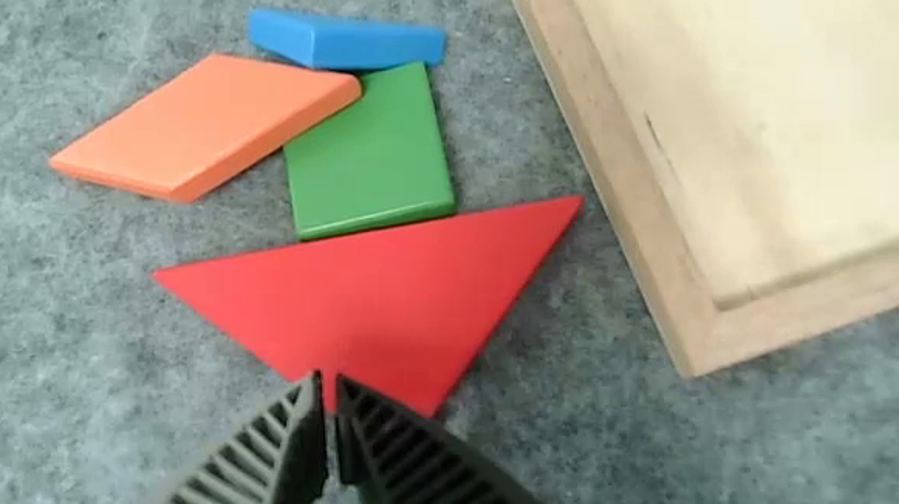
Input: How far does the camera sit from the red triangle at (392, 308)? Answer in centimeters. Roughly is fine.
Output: 15 cm.
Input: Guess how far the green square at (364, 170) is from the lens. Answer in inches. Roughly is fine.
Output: 6 in.
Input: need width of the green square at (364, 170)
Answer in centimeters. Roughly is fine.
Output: 4 cm.
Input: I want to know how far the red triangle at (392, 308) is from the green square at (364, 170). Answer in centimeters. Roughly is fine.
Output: 3 cm.
